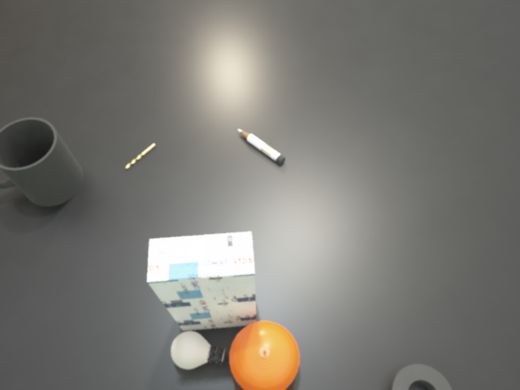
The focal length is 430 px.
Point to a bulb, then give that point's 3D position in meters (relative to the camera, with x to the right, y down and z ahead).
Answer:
(194, 351), at (-0.068, 0.164, 0.444)

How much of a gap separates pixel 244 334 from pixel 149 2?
2.079ft

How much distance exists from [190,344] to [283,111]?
36.8 cm

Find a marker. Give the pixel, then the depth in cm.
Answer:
(263, 147), 60.5 cm

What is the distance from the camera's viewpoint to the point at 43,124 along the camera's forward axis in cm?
53.7

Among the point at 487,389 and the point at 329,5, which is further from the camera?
the point at 329,5

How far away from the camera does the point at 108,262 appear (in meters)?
0.532

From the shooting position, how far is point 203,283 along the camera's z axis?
34.9cm

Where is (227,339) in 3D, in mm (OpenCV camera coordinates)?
(-38, 165, 486)

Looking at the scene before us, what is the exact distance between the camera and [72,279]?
521mm

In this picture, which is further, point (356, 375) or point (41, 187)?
point (41, 187)

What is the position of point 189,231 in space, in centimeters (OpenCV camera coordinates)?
(-9.1, 4.8, 55.2)

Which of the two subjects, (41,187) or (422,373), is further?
(41,187)

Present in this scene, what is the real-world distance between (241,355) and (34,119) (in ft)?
1.256

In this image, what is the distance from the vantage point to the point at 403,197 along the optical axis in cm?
57.7

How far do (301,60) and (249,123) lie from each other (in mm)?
158

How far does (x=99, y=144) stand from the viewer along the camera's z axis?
0.623 meters

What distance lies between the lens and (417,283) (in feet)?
1.696

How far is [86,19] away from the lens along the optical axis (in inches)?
29.87
